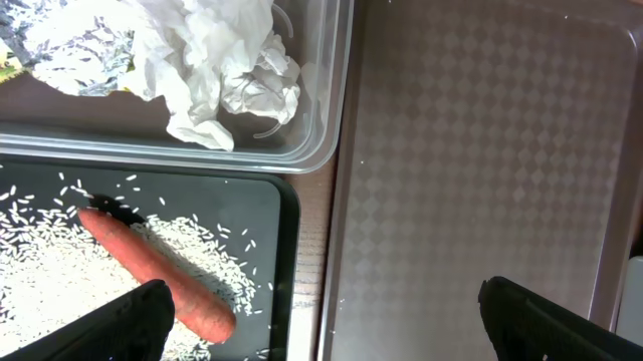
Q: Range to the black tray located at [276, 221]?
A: approx. 25.5cm
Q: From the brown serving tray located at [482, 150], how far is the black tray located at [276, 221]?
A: approx. 18.8cm
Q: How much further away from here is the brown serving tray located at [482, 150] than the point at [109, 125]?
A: approx. 6.2cm
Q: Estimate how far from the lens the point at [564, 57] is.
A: approx. 29.1cm
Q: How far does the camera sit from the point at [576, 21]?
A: approx. 28.9cm
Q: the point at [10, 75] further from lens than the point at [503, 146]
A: nope
